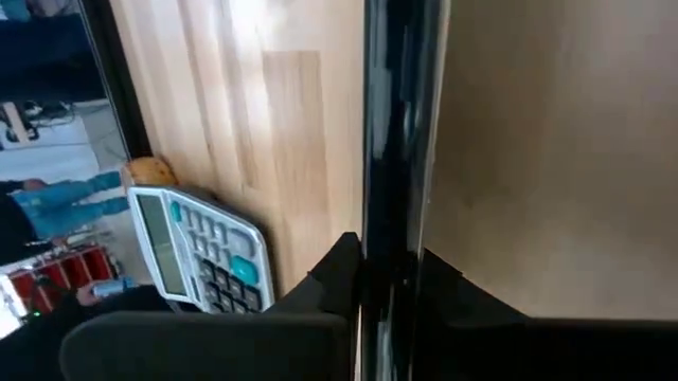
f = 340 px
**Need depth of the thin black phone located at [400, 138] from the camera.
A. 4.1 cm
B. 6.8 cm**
B. 6.8 cm

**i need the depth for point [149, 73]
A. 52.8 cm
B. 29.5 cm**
B. 29.5 cm

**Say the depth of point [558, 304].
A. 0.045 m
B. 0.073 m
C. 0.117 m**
C. 0.117 m

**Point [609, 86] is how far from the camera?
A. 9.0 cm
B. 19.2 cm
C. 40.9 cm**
A. 9.0 cm

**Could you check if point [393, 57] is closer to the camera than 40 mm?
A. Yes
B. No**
B. No

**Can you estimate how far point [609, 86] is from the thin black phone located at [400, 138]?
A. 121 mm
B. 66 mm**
B. 66 mm

